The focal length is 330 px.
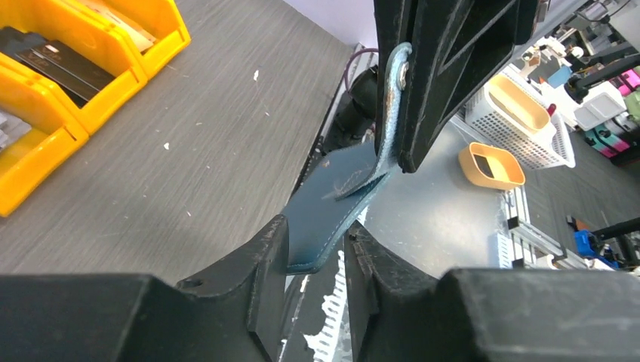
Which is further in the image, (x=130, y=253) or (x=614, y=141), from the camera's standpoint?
(x=614, y=141)

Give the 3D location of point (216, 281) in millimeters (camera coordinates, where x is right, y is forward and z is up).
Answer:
(-24, 75, -23)

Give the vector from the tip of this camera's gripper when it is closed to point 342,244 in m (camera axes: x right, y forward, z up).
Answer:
(0.038, 0.364, -0.079)

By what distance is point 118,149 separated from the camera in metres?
0.421

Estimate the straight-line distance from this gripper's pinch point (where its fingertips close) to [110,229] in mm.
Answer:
330

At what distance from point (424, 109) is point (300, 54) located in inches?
25.41

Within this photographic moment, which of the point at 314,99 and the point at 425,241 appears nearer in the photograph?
the point at 425,241

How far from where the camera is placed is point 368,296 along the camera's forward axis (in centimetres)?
7.2

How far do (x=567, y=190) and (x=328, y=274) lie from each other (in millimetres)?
3557

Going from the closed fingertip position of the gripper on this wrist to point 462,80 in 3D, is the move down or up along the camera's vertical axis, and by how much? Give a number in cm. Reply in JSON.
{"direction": "up", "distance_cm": 6.2}

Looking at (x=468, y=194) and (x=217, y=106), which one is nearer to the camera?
(x=217, y=106)

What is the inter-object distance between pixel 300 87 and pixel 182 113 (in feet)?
0.816

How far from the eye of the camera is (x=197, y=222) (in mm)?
427

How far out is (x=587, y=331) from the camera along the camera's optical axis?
0.031 metres

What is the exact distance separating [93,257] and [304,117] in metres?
0.399

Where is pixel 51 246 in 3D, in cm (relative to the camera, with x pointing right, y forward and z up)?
(-28.3, 34.0, -6.7)

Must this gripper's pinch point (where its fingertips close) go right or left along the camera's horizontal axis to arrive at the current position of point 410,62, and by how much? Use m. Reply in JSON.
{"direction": "right", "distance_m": 0.034}

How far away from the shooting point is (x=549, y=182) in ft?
9.826

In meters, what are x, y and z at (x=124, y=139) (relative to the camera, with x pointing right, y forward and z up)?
(-0.260, 0.431, 0.058)

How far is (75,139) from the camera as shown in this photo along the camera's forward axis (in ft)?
1.210

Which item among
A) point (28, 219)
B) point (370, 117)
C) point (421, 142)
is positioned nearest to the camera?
point (421, 142)

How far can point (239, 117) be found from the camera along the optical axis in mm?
543

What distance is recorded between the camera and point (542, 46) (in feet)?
3.635

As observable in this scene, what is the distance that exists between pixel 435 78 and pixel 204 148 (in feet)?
1.396

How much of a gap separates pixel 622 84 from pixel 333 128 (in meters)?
4.793

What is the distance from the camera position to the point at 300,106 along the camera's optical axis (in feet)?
2.052

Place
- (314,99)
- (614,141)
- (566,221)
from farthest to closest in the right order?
(614,141) > (566,221) > (314,99)
